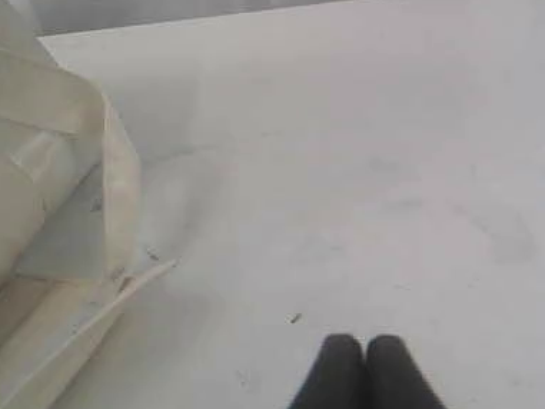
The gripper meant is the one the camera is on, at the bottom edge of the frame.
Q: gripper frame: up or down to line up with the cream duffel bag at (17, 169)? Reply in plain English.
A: In the gripper's frame, the vertical direction toward the cream duffel bag at (17, 169) is down.
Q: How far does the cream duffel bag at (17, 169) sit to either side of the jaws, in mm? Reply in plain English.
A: To be in line with the cream duffel bag at (17, 169), the fingertips should slide 182 millimeters left.
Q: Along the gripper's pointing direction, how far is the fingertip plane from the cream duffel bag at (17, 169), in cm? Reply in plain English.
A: The remaining forward travel before the fingers are even with the cream duffel bag at (17, 169) is 27.4 centimeters.
